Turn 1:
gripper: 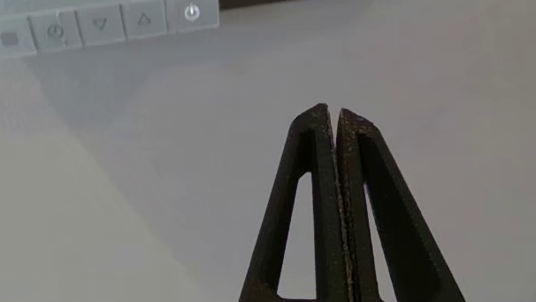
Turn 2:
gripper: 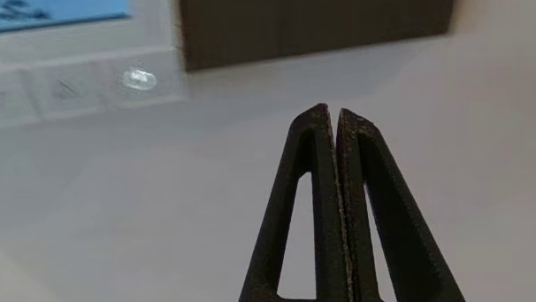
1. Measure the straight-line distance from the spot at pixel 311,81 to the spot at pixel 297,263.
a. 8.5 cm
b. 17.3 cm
a. 8.5 cm
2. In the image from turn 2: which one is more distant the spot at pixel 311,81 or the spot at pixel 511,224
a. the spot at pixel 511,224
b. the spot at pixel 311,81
a. the spot at pixel 511,224
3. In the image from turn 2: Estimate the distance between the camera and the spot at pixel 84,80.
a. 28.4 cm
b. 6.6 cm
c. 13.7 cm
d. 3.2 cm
c. 13.7 cm
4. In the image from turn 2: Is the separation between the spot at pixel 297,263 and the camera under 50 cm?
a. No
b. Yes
b. Yes
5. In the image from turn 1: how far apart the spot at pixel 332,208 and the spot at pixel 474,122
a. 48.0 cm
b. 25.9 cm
b. 25.9 cm
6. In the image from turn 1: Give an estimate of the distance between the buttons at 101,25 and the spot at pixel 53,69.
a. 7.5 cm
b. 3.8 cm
b. 3.8 cm
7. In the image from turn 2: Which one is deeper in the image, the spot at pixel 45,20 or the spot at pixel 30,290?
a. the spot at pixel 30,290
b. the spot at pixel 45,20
a. the spot at pixel 30,290
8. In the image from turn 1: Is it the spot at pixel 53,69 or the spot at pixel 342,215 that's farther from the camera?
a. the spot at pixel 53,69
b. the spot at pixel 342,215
a. the spot at pixel 53,69
